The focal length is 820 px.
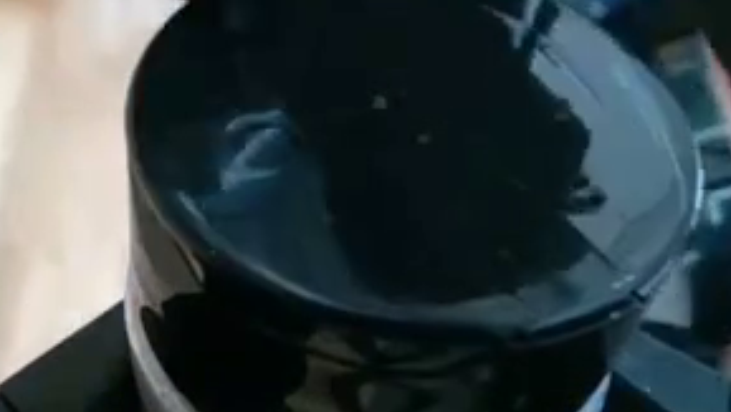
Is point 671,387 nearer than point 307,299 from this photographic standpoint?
No

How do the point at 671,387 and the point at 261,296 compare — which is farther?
the point at 671,387

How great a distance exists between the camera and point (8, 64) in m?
0.425

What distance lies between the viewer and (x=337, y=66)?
0.066 metres

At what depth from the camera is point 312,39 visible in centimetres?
6.8

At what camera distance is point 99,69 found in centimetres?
49.0

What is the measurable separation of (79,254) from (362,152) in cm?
40.6

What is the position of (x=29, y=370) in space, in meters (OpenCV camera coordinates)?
(-0.033, 0.016, 0.077)

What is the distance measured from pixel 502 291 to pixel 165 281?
0.023 meters

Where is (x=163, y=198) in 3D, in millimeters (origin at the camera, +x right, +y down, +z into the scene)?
(-14, -1, 53)

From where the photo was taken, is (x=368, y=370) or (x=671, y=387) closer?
(x=368, y=370)

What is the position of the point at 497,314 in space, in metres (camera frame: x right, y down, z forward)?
(0.008, 0.007, 0.052)

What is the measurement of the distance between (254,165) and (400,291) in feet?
0.044

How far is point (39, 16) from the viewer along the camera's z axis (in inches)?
17.92

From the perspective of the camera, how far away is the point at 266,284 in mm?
50

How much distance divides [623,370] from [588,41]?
31 mm

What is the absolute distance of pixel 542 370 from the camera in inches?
2.22

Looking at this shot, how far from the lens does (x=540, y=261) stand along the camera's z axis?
5.6cm

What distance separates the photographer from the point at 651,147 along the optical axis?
6.6 centimetres

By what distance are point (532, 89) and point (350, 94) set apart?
0.015m
